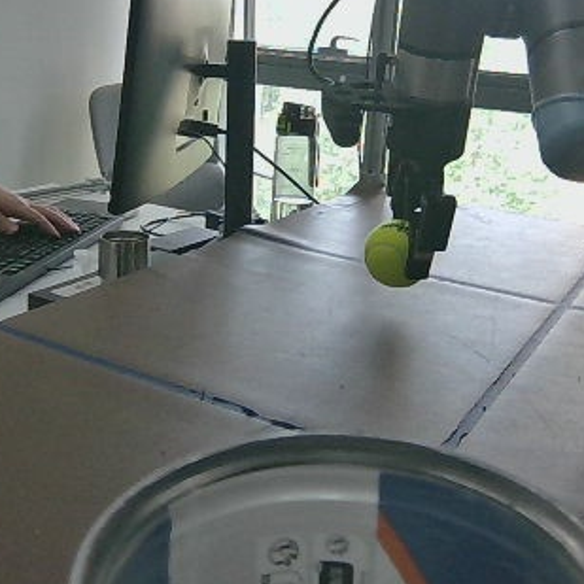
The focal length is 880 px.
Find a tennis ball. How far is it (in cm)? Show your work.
Location: (384, 252)
Edge pixels: (384, 223), (393, 287)
Apparent size = sqrt((393 - 384)**2 + (287 - 223)**2) = 65 px
Real size ~ 6.2 cm
Distance from the camera = focal length * real size / apparent size = 880 * 6.2 / 65 = 83.9 cm
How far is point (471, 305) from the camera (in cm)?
88.9
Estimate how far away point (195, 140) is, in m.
1.293
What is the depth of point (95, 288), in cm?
87.4
